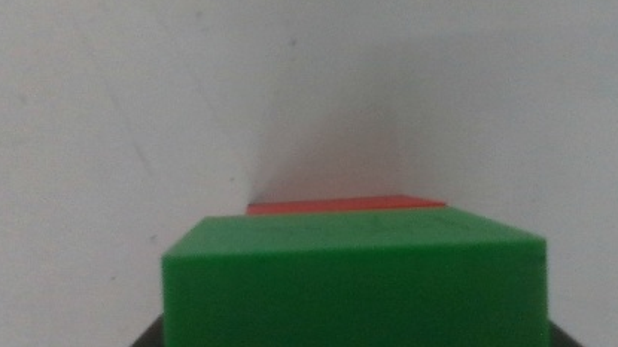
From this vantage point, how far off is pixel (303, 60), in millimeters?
209 millimeters
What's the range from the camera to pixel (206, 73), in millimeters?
207 millimeters
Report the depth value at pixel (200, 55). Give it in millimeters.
207 millimeters
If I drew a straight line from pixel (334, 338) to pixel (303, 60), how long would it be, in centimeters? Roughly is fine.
14 centimeters
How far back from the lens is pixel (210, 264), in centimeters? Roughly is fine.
9 centimeters
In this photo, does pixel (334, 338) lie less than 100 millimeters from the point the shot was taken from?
yes
